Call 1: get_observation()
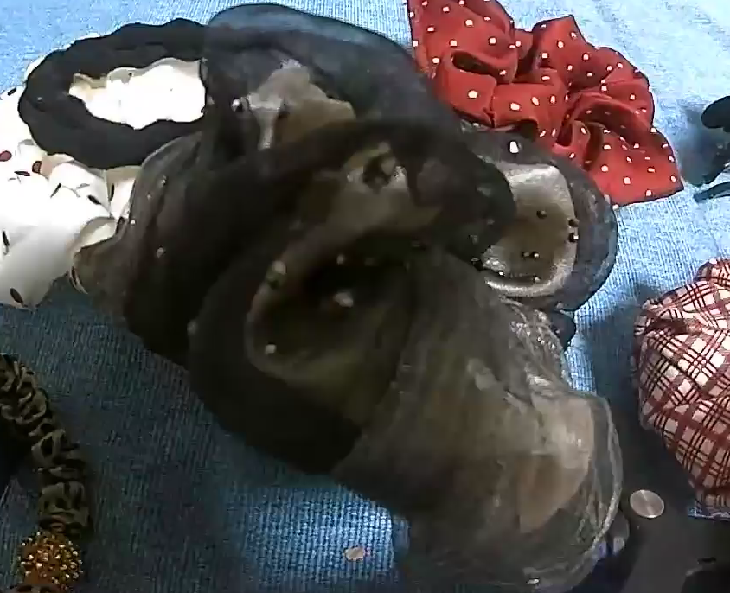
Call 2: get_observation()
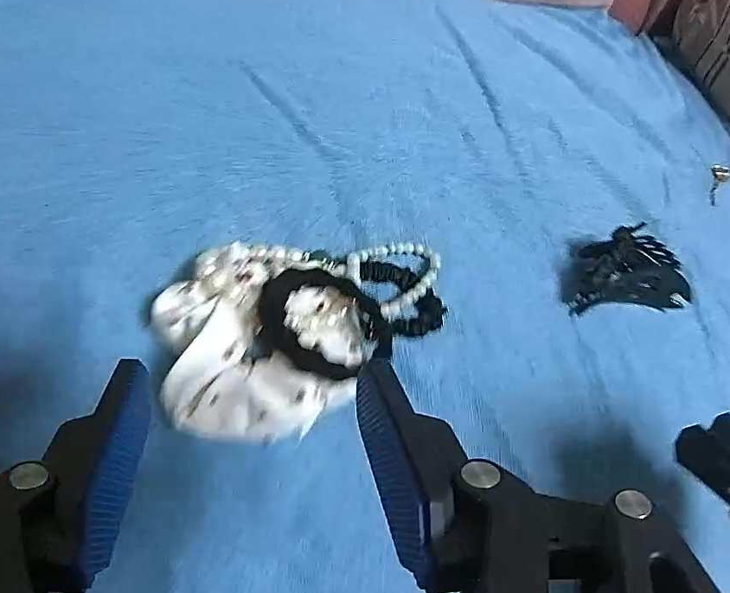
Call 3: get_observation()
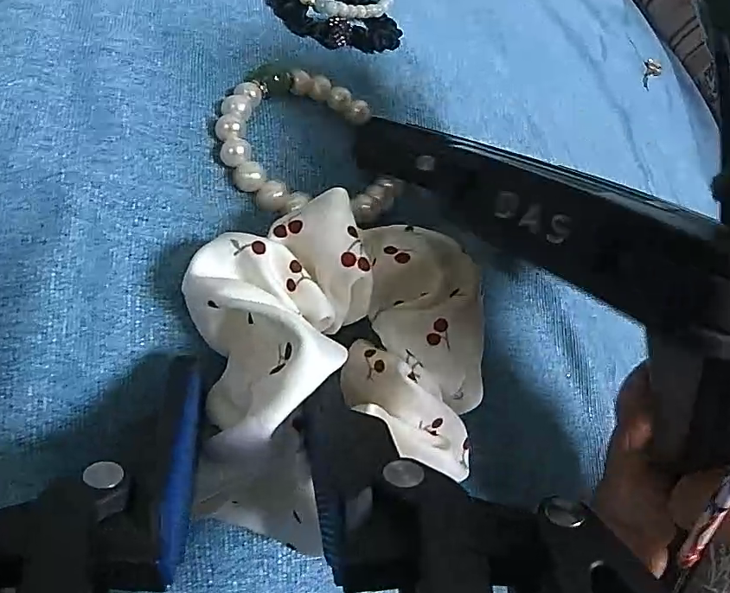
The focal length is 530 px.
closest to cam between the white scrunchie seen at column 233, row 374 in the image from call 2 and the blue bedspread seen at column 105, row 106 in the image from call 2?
The white scrunchie.
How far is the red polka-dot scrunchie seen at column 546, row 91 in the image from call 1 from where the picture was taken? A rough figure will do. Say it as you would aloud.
Eleven centimetres.
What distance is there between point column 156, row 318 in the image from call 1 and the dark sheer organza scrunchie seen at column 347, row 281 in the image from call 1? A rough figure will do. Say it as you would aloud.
Three centimetres.
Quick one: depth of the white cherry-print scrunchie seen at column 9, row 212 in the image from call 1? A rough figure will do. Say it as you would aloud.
Eight centimetres.
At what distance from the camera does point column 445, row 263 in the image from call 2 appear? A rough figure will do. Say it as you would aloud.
Twenty-nine centimetres.
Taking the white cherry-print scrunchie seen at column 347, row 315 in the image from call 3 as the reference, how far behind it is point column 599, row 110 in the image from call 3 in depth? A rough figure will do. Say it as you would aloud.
Twenty-two centimetres.
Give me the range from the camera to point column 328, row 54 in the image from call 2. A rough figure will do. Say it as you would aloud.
Thirty-five centimetres.
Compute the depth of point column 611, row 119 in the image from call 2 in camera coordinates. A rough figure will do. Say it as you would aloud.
Forty-four centimetres.
